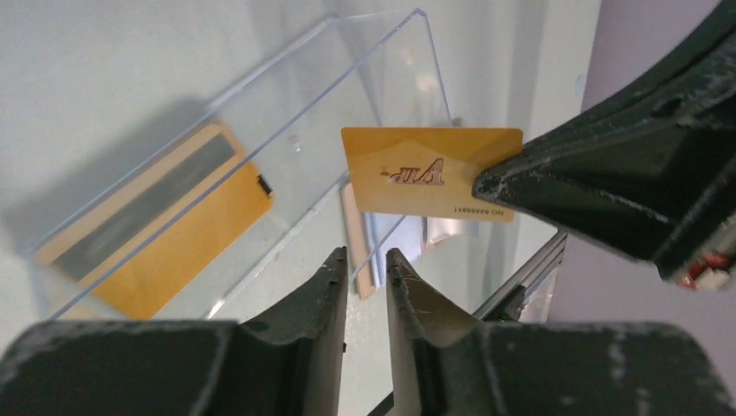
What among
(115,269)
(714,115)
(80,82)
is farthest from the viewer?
(115,269)

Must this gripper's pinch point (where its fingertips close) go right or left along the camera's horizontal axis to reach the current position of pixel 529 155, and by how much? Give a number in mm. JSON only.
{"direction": "right", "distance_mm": 70}

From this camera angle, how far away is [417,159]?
0.18m

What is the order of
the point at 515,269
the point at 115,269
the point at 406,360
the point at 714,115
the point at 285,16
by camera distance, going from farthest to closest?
the point at 515,269, the point at 285,16, the point at 115,269, the point at 714,115, the point at 406,360

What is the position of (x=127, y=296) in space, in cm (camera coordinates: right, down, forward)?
(-10.8, 3.9, 16.4)

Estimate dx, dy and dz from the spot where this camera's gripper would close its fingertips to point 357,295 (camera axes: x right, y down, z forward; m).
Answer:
(-0.009, 0.053, 0.156)

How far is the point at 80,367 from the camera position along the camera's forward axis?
0.104 ft

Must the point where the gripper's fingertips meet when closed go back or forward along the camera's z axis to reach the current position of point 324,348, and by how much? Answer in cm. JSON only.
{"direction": "back", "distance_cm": 8.0}

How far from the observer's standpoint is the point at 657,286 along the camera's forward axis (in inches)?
26.29

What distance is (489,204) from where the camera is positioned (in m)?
0.18

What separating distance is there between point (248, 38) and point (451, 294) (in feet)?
1.15

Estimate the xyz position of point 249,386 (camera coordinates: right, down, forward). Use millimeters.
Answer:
(-13, 19, 39)

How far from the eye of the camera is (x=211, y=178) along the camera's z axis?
0.19m

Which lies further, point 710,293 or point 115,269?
point 710,293

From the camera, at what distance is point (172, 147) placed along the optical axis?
17.3cm

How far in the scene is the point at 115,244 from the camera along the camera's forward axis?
166 mm

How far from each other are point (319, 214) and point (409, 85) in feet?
0.40

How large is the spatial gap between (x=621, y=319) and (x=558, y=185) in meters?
0.74

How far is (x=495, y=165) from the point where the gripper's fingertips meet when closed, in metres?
0.07

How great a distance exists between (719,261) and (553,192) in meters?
0.06

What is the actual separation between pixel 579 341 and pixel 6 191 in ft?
0.61

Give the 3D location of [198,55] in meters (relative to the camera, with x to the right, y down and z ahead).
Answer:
(-0.079, -0.071, 0.170)

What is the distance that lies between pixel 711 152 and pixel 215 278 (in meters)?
0.23

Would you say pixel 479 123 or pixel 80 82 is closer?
pixel 80 82

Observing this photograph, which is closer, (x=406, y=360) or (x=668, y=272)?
(x=406, y=360)

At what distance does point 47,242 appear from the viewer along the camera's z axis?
0.15m

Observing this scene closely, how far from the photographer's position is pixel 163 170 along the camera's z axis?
0.17 metres
